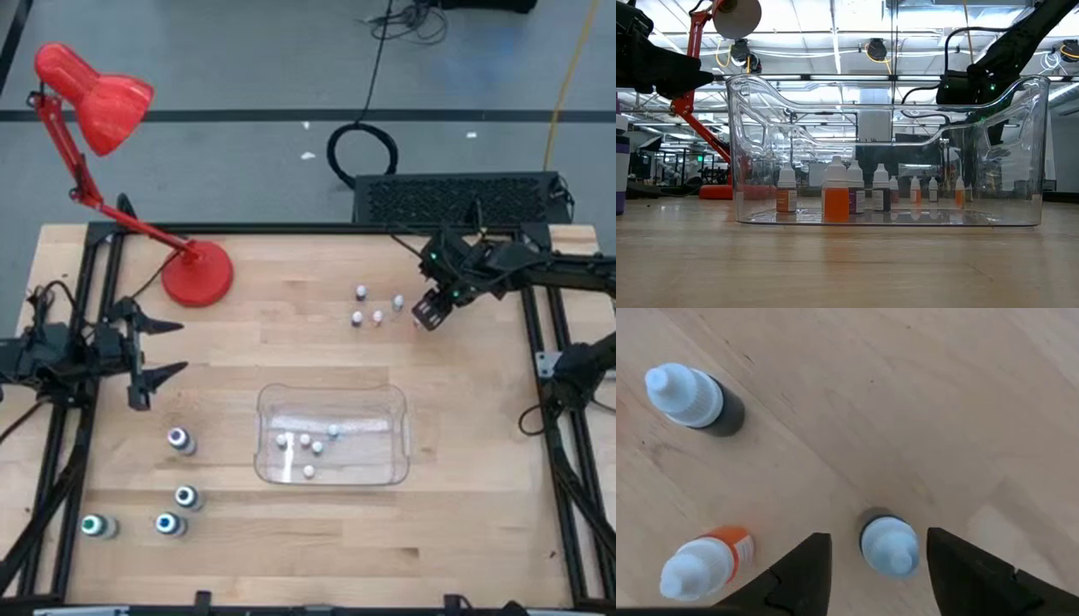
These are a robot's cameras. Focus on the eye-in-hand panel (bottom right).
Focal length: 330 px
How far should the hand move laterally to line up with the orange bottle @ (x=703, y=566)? Looks like 5.2 cm left.
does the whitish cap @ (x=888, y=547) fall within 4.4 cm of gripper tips yes
